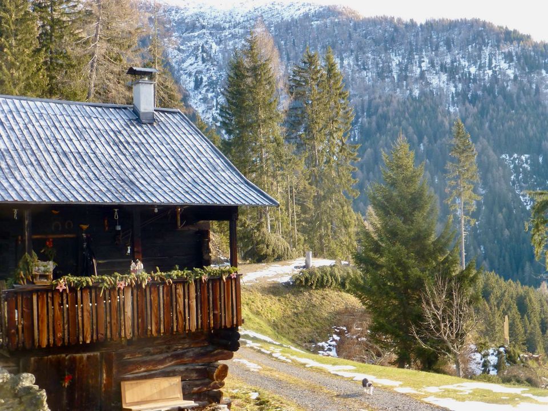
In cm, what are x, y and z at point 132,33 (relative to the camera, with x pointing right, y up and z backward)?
(-856, 1039, -3869)

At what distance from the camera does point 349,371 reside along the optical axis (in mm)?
20562

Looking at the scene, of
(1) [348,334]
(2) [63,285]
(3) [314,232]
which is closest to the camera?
(2) [63,285]

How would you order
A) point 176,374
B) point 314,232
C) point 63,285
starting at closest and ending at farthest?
point 63,285 < point 176,374 < point 314,232

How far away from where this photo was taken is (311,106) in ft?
153

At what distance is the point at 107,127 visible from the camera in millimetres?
16750

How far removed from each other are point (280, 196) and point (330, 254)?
18.7 feet

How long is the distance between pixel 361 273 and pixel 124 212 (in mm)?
16357

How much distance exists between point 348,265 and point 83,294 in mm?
25205

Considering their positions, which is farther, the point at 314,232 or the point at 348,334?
the point at 314,232

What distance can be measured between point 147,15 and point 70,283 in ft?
193

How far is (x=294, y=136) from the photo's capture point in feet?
159

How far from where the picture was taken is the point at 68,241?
603 inches

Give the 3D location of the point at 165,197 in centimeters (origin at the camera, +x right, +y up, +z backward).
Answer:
(-237, 17, -1392)

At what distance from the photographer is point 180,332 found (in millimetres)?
13852

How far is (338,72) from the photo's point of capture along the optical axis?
48.0 m

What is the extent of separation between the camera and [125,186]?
14.0 meters

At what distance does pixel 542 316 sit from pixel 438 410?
227 feet

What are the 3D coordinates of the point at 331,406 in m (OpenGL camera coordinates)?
(1.44, -5.04, -16.03)

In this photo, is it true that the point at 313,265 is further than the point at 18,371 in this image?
Yes

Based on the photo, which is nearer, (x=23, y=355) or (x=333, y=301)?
(x=23, y=355)

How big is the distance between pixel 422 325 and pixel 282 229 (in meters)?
21.1

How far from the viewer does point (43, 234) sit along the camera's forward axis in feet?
49.0
